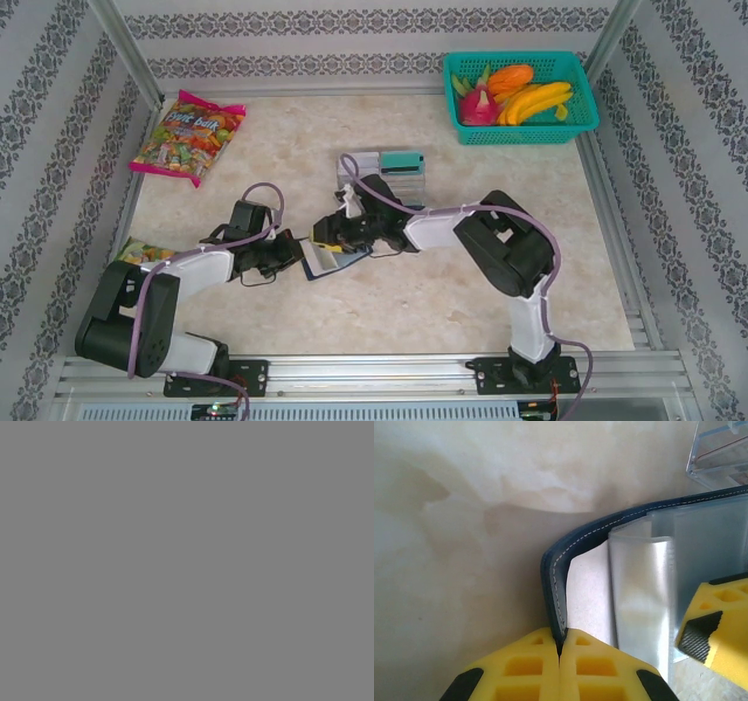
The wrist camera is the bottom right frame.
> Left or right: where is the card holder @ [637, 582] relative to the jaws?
Right
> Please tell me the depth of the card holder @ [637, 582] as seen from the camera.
10.7 cm
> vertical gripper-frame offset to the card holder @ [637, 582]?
Up: 1.3 cm
